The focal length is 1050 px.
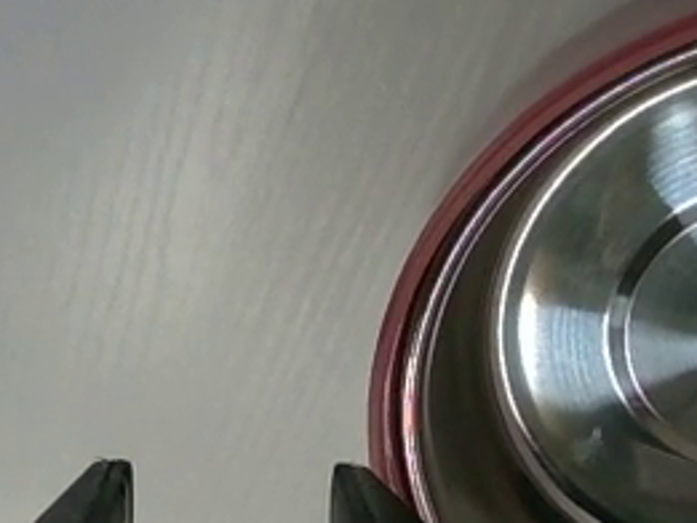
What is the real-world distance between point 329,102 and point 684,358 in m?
0.094

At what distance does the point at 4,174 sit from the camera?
0.833 feet

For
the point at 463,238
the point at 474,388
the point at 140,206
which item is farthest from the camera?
the point at 140,206

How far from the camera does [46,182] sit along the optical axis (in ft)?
0.827

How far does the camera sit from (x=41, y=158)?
0.822ft

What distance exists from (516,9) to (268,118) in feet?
0.188

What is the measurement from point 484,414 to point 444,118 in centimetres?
6.4

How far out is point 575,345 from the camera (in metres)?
0.235

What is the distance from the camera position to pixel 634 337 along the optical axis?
23.2 cm

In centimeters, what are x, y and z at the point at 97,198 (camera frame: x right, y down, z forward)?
(-6.1, -1.5, 25.1)

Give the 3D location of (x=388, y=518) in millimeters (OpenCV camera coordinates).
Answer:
(4, 29, 117)

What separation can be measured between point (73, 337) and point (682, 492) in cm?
15.0

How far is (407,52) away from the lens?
0.226 metres

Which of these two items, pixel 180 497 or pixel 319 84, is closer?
pixel 319 84

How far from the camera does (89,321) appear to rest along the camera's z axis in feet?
0.855

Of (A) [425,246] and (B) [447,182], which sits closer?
(A) [425,246]

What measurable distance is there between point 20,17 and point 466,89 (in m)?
0.104

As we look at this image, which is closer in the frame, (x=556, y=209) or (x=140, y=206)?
(x=556, y=209)

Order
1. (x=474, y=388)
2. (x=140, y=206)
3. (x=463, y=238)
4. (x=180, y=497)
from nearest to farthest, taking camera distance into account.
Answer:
(x=463, y=238)
(x=474, y=388)
(x=140, y=206)
(x=180, y=497)

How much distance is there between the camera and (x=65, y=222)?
25.4 cm

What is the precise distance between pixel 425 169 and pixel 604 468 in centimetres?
7.8

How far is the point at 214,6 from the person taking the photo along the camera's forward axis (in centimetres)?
23.2

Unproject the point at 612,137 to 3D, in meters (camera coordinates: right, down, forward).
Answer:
(0.053, -0.025, 0.220)
